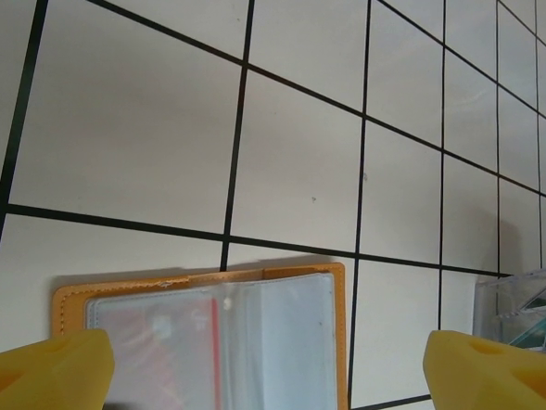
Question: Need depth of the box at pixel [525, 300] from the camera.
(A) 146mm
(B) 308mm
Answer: B

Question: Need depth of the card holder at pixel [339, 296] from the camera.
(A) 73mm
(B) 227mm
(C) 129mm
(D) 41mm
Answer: B

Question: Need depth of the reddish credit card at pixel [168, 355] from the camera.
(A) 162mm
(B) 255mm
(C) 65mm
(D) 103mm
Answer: A

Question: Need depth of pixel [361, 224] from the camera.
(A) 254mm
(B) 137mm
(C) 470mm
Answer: A

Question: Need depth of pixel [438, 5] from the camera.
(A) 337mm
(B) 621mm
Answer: A

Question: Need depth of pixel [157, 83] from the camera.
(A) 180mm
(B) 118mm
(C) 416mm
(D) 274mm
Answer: A

